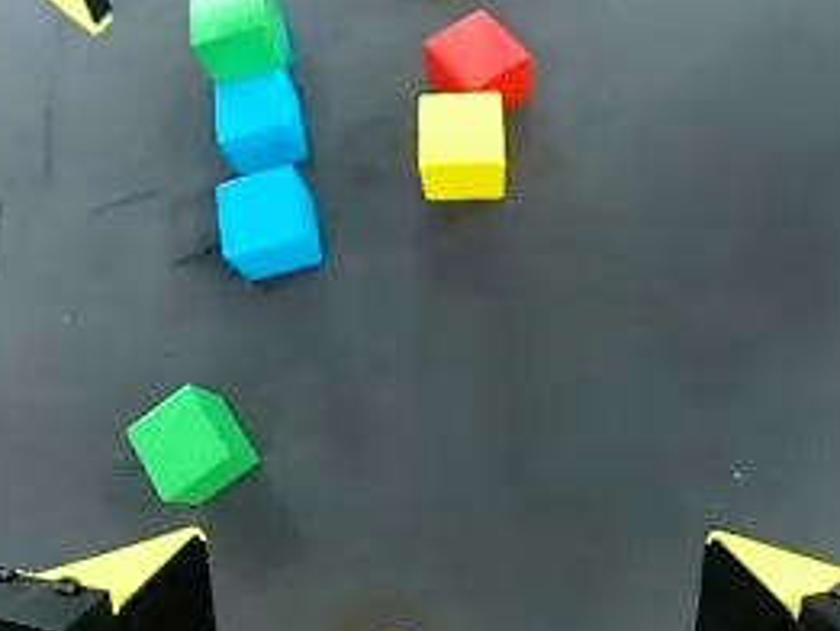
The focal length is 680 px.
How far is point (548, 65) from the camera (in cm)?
27.9
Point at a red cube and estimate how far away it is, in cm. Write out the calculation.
Position in the image: (474, 56)
Opposite edges: (426, 44), (533, 65)
Size in the image = sqrt((533 - 426)^2 + (65 - 44)^2) = 109 px
Physical size ≈ 4.2 cm
Distance from the camera = focal length * physical size / size in the image = 680 * 4.2 / 109 = 26.2 cm
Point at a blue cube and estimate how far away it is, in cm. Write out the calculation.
Position in the image: (268, 207)
Opposite edges: (254, 174), (279, 274)
Size in the image = sqrt((279 - 254)^2 + (274 - 174)^2) = 103 px
Physical size ≈ 3.8 cm
Distance from the camera = focal length * physical size / size in the image = 680 * 3.8 / 103 = 25.1 cm
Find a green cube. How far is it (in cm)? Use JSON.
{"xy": [188, 442], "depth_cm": 21.2}
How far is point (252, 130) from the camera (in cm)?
24.5
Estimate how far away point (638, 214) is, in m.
0.256
